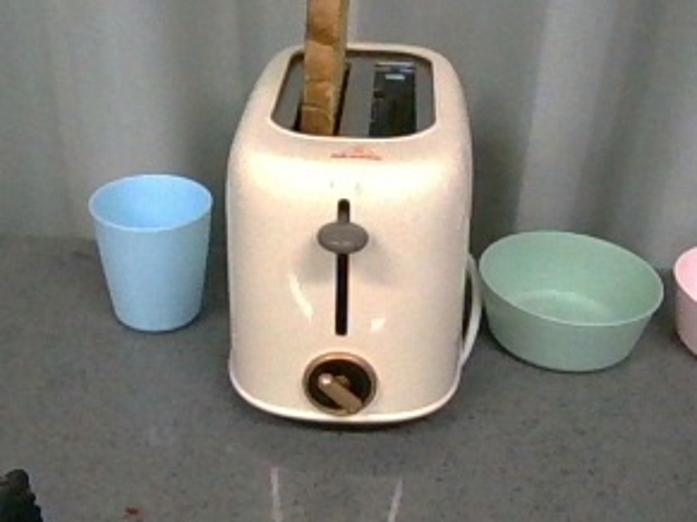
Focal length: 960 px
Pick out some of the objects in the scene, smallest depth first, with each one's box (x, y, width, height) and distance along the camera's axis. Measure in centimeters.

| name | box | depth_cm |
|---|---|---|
| cream toaster | [225, 34, 254, 390] | 48.4 |
| blue cup | [89, 175, 124, 158] | 58.8 |
| green bowl | [479, 230, 184, 141] | 69.4 |

